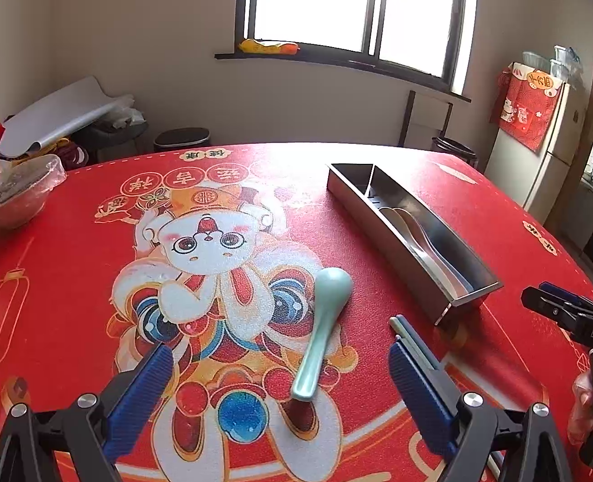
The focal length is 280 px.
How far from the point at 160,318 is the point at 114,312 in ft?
0.16

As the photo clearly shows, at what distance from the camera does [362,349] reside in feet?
0.70

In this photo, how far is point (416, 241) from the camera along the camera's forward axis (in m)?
0.31

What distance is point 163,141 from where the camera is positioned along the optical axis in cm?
96.9

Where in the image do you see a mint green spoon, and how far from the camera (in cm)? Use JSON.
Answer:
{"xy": [322, 339], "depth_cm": 21.1}

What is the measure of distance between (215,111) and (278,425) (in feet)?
4.07

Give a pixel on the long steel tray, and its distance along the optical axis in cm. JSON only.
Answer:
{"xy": [389, 244], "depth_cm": 29.7}

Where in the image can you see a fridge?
(552, 144)

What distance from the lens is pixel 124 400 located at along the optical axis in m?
0.06

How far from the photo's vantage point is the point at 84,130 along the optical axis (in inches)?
26.62

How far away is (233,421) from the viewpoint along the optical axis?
0.513 ft

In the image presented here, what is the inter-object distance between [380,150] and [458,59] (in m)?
1.53

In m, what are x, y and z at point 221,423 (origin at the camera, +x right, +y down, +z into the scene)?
(-0.049, 0.122, 0.153)

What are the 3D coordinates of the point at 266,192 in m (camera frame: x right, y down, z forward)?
(-0.043, -0.071, 0.401)

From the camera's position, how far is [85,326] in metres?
0.19

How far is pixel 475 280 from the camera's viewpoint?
0.27 m

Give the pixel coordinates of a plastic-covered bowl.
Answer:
(14, 189)

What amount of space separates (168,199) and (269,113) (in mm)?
998

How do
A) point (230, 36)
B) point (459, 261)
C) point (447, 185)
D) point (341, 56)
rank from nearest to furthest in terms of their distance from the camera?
point (459, 261)
point (447, 185)
point (230, 36)
point (341, 56)

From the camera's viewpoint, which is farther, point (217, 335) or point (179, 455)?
point (217, 335)

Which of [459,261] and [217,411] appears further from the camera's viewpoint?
[459,261]
